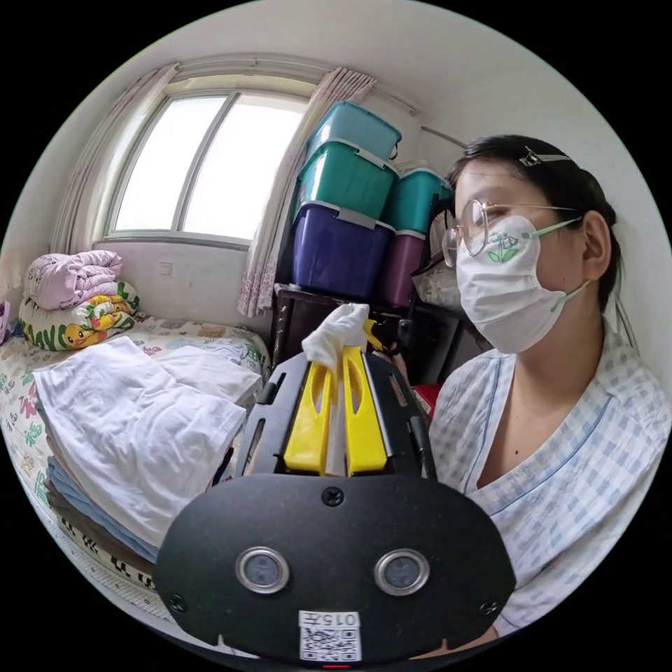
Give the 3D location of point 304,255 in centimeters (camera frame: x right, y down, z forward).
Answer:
(-16.4, -41.6, 87.3)

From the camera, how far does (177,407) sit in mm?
372

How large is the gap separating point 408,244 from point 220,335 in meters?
1.407

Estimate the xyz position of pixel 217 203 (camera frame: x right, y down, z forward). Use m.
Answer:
(-1.101, -1.257, 1.297)

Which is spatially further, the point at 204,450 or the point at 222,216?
the point at 222,216

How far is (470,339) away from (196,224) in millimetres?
2381

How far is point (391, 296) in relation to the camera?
1040 millimetres

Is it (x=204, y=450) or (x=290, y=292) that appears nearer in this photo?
(x=204, y=450)

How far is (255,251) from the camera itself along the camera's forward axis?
1.201m

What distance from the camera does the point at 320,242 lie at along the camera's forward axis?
2.831ft

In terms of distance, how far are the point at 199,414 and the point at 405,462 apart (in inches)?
20.54

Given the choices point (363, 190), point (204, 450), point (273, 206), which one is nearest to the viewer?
point (204, 450)

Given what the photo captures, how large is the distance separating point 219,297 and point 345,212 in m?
1.241

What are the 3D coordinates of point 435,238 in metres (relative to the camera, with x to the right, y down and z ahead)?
(0.488, -0.532, 0.850)

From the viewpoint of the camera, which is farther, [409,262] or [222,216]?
[222,216]

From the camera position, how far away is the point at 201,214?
1291mm

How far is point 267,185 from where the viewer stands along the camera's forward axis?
51.83 inches

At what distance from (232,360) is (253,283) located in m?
0.587

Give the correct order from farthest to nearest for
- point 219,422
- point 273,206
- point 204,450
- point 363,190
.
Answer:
point 273,206, point 363,190, point 219,422, point 204,450

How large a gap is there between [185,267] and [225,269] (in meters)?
0.367

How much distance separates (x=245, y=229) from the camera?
146.0cm

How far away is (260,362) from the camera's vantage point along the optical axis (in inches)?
50.20

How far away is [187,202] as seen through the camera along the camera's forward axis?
1187mm
